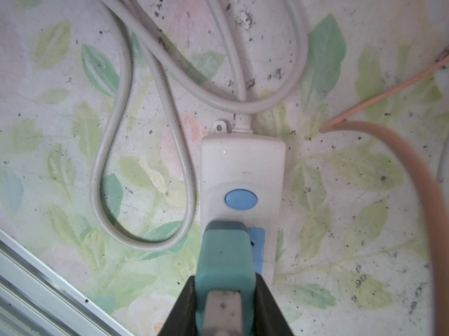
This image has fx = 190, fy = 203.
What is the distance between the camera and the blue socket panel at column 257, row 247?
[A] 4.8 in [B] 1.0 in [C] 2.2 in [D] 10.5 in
[A] 4.8 in

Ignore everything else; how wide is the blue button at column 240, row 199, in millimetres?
13 mm

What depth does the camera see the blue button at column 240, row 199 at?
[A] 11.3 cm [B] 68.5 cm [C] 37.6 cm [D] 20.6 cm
[A] 11.3 cm

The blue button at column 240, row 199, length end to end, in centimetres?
2.0 cm

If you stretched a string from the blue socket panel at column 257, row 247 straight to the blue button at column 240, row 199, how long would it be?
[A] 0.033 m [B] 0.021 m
[A] 0.033 m

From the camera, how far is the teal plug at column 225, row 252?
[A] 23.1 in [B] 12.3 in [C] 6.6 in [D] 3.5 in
[D] 3.5 in

